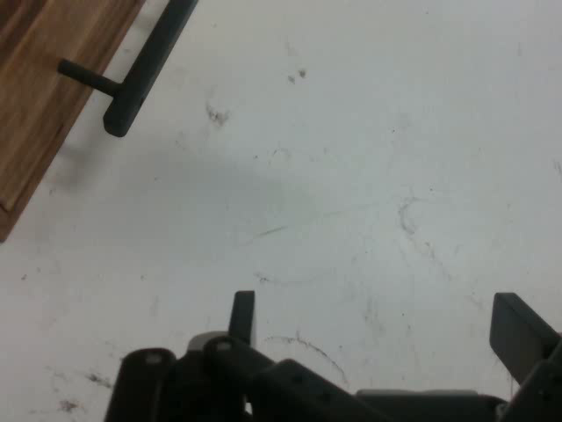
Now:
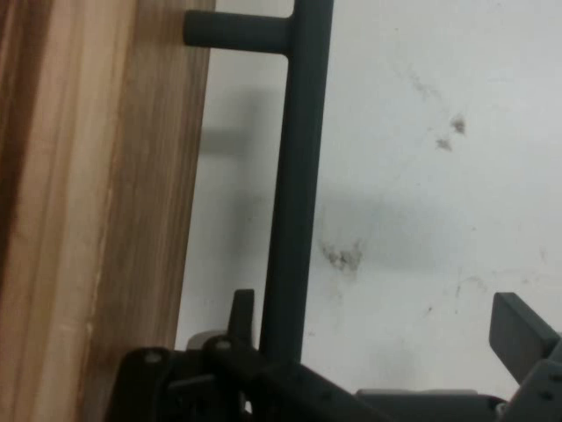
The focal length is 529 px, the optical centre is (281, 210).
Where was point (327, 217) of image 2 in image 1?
[214, 92]
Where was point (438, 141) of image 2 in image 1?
[289, 77]
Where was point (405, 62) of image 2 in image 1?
[285, 32]
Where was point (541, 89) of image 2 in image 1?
[351, 71]
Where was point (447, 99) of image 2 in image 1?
[301, 58]
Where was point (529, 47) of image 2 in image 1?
[352, 49]
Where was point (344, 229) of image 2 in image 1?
[222, 101]
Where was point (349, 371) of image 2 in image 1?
[198, 172]
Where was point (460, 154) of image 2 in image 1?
[299, 87]
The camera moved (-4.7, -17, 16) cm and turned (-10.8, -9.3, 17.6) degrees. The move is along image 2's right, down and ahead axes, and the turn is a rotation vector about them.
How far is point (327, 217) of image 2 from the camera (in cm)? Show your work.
In image 1: (214, 92)
Lens distortion: small
Corrected for the turn = (214, 92) rotated by (10.8, 9.3, -17.6) degrees = (248, 0)
Parallax in y = 0 - 217 = -217 px
Pixels from centre = 0 - 210 = -210 px
Depth = (focal length * move down - pixels from centre * move ahead) / parallax = (529 * (-17) - (-210) * 16) / (-217) = (-8993 - (-3360)) / (-217) = -5633 / (-217) = 26.0 cm
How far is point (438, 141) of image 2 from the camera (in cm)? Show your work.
In image 1: (289, 77)
Lens distortion: small
Corrected for the turn = (289, 77) rotated by (10.8, 9.3, -17.6) degrees = (318, -46)
Parallax in y = -46 - 141 = -187 px
Pixels from centre = -46 - 210 = -256 px
Depth = (focal length * move down - pixels from centre * move ahead) / parallax = (529 * (-17) - (-256) * 16) / (-187) = (-8993 - (-4096)) / (-187) = -4897 / (-187) = 26.2 cm
